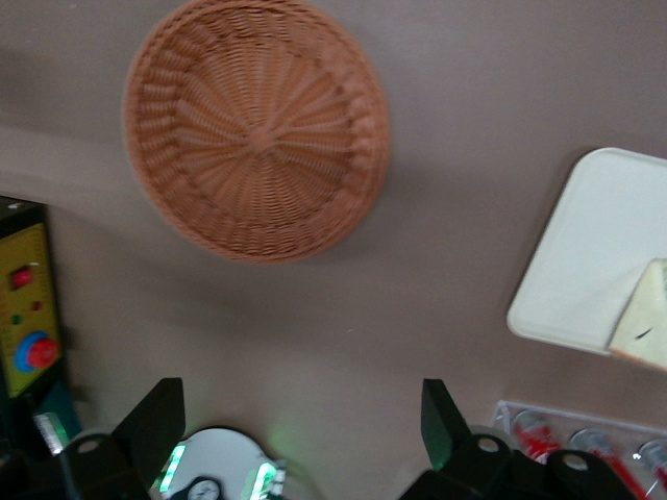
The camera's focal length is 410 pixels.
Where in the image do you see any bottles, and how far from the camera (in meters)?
(x=583, y=443), 0.62 m
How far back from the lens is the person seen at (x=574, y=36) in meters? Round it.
not in this picture
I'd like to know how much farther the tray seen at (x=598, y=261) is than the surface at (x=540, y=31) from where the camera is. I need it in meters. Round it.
0.10
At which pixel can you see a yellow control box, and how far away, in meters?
(x=27, y=313), 0.55 m
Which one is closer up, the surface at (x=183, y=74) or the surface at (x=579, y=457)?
surface at (x=579, y=457)
